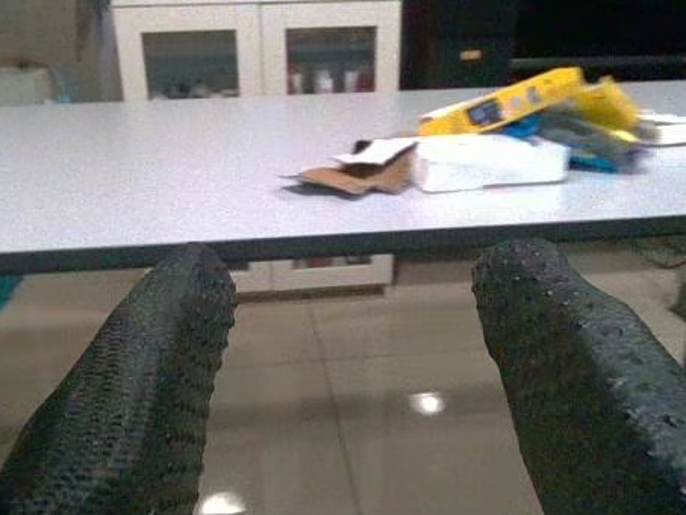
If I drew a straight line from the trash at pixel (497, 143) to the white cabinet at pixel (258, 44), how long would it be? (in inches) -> 39.4
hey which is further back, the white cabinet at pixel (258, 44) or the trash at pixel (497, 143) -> white cabinet
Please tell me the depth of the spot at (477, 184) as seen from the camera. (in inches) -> 21.9
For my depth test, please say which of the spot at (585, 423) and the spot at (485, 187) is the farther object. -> spot at (485, 187)
